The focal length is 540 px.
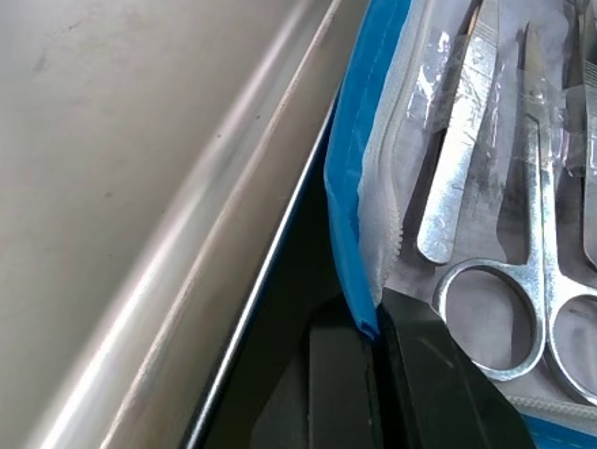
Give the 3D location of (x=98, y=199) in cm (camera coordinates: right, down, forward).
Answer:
(-4.6, -0.6, 12.4)

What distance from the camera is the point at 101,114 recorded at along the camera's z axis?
144 mm

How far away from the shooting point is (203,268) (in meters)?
0.106

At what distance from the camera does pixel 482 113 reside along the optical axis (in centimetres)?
13.6

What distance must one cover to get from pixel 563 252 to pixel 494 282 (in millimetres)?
23

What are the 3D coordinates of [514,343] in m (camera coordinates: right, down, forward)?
(0.043, 0.024, 0.103)

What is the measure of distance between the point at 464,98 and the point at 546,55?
0.152 feet

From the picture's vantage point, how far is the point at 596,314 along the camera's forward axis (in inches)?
4.37

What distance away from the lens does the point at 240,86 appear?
0.500ft

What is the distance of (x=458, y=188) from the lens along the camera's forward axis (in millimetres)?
120

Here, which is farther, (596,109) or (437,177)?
(596,109)

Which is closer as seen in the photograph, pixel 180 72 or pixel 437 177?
pixel 437 177

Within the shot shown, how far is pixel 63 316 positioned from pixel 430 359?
72 millimetres

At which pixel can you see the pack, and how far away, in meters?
[376, 132], 0.110 meters

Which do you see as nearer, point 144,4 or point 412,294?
point 412,294

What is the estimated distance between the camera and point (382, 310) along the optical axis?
0.269 feet

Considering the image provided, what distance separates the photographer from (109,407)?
0.088 metres

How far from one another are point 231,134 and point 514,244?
73mm
